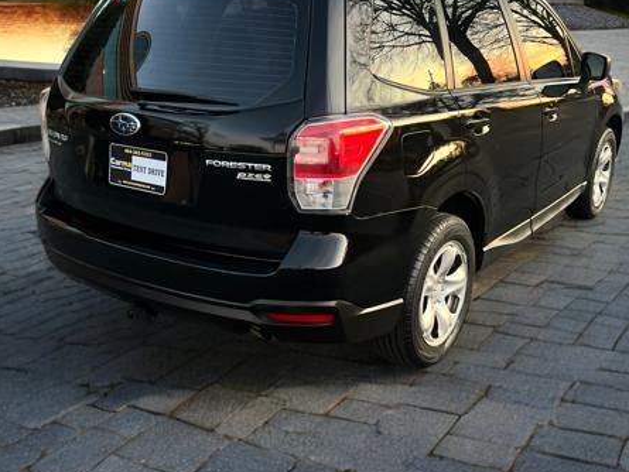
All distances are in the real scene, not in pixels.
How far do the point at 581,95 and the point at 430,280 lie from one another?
8.43 ft

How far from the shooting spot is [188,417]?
3.72 m

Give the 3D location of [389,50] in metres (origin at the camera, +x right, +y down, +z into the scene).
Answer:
(0.32, -0.80, 3.80)

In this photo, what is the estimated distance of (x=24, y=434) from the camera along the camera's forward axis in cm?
360

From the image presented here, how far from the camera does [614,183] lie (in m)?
8.67

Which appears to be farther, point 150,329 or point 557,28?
point 557,28

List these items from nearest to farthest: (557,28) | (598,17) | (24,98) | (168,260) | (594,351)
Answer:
(168,260) → (594,351) → (557,28) → (24,98) → (598,17)

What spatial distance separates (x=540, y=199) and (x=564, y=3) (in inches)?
1692

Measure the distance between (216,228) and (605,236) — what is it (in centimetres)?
396

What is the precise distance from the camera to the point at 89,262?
401 cm

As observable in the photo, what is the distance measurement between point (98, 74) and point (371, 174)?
4.73 feet

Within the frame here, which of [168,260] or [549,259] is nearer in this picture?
[168,260]

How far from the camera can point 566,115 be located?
5673 mm

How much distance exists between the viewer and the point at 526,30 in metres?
5.22

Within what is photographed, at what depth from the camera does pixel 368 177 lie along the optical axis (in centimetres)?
353

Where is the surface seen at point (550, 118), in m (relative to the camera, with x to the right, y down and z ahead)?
(1.43, -0.72, 5.35)

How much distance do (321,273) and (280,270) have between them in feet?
0.53

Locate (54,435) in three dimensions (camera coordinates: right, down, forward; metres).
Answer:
(-1.05, 0.81, 3.58)

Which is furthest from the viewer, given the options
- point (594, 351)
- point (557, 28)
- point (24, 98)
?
point (24, 98)

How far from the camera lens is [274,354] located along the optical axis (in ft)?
14.5

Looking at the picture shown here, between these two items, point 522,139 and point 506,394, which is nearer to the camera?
point 506,394

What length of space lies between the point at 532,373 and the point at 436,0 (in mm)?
1841

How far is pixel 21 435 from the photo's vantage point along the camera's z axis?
3591mm
